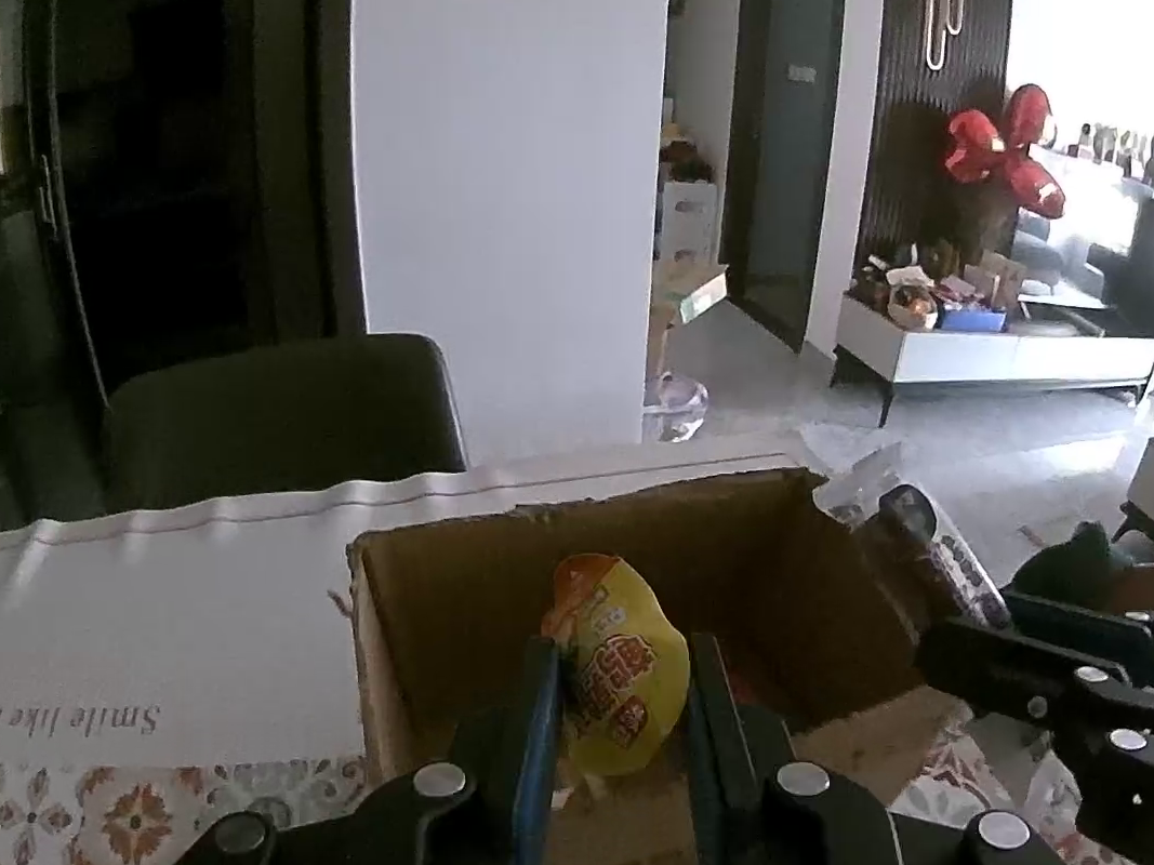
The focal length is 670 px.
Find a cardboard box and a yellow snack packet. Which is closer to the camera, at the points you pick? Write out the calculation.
Cardboard box: at (737, 555), depth ≈ 35.5 cm
Yellow snack packet: at (623, 657), depth ≈ 11.3 cm
Comparison: 11.3 < 35.5
Answer: yellow snack packet
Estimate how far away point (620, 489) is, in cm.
59.5
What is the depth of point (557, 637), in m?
0.121
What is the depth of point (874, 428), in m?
2.290
